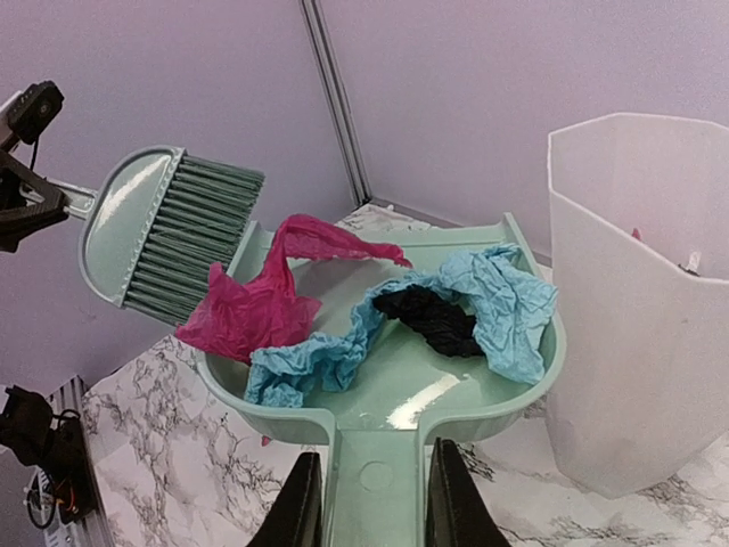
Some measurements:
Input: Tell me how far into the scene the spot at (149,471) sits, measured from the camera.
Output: 0.421 meters
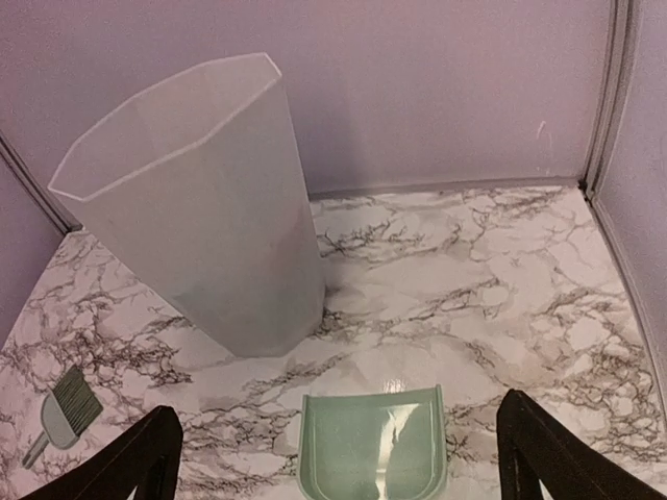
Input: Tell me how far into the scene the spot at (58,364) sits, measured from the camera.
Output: 0.478 meters
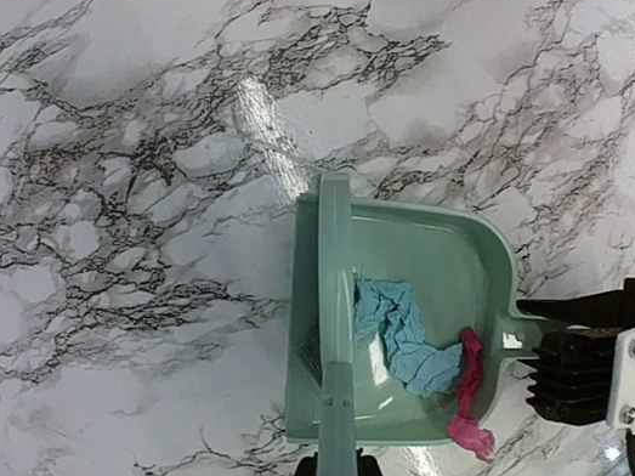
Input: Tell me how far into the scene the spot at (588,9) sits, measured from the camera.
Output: 0.254 meters
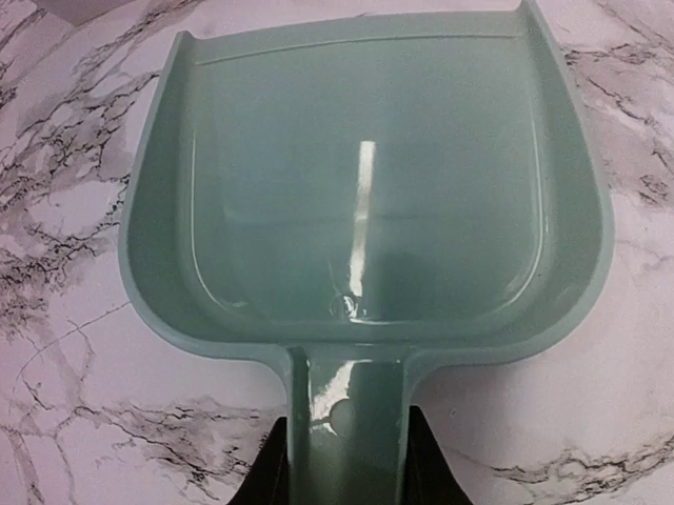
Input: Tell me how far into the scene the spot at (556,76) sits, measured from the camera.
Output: 0.098 meters
